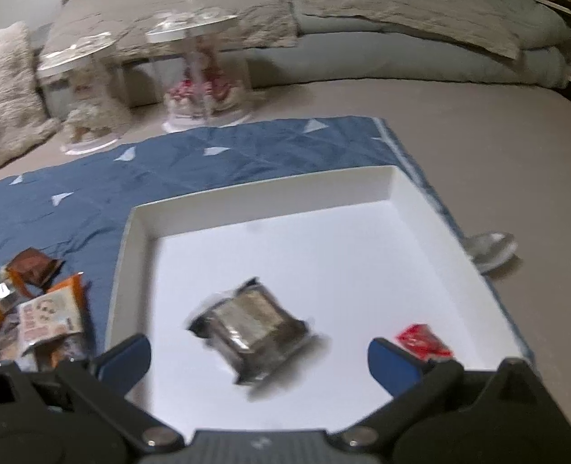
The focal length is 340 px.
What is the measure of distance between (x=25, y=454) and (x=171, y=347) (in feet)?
0.86

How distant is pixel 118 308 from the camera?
0.27 m

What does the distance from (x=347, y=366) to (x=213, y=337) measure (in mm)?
116

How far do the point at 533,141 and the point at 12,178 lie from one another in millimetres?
1148

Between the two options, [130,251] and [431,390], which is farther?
[130,251]

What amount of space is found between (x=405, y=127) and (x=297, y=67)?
338mm

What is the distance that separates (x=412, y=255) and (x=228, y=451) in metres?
0.34

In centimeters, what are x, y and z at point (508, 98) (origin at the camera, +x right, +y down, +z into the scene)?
(67.8, -42.0, 79.5)

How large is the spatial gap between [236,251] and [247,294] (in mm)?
93

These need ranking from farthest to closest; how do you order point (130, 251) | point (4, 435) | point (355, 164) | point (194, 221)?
point (355, 164), point (194, 221), point (130, 251), point (4, 435)

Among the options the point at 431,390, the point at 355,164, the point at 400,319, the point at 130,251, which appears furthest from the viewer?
the point at 355,164

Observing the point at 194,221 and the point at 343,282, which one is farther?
the point at 194,221

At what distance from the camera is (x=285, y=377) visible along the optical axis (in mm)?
260

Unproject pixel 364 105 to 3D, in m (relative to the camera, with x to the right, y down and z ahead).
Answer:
(0.177, -0.283, 0.698)

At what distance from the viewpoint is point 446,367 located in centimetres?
8.0

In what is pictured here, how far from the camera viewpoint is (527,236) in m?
0.39

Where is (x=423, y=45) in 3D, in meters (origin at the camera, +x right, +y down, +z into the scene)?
(0.394, -0.533, 0.787)

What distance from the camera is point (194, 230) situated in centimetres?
39.4

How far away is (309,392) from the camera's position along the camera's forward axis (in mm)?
249

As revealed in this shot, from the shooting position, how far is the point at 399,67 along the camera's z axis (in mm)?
814

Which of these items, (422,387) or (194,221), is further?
(194,221)

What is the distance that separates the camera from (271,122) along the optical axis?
57.5 cm

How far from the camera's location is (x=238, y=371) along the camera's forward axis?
0.24 metres
